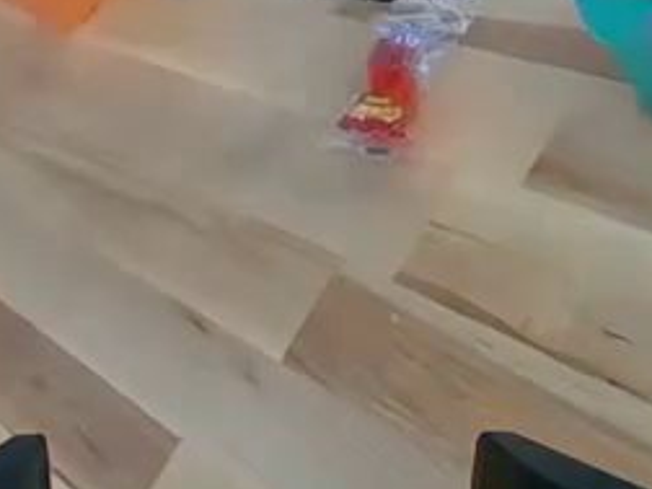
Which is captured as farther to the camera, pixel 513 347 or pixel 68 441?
pixel 68 441

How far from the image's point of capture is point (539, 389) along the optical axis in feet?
0.863

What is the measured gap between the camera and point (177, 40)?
16.01 inches

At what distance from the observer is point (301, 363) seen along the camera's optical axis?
302 mm

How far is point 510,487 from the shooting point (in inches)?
3.83

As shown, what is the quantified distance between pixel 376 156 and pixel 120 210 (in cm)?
12.3

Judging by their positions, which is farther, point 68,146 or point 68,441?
point 68,146

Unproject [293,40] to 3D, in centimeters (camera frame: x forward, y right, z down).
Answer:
(37.1, -1.6, -8.7)

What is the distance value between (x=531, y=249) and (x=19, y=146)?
0.275 metres

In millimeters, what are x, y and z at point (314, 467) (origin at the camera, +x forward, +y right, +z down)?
(282, -4, 75)

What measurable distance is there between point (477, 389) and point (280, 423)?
0.228 feet

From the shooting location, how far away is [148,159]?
1.252 ft

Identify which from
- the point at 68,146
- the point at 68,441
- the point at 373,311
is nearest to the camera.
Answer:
the point at 373,311

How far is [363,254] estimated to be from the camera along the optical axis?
0.310 m

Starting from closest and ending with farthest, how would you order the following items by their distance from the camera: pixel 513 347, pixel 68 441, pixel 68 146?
pixel 513 347
pixel 68 441
pixel 68 146

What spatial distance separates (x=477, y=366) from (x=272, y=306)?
82 mm

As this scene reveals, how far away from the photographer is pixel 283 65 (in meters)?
0.368

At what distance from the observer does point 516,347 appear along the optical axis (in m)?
0.272

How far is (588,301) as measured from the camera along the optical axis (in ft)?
0.882

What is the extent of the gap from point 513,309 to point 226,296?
0.363 ft

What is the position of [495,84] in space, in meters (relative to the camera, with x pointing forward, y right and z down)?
(0.318, 0.058, -0.056)

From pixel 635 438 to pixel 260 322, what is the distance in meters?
0.134

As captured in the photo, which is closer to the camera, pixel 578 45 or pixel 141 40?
pixel 578 45
